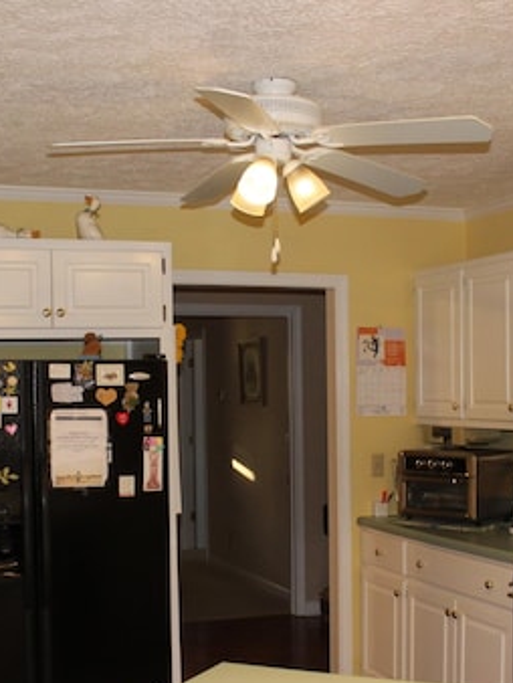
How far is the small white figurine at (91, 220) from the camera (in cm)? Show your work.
Edges: (87, 194), (90, 240)
Real size ≈ 18.8 cm
Size in pixels = √((90 - 87)² + (240 - 194)²) = 46 px
Focal length ≈ 1020 px
Depth = focal length · real size / size in pixels = 1020 · 18.8 / 46 = 416.9 cm
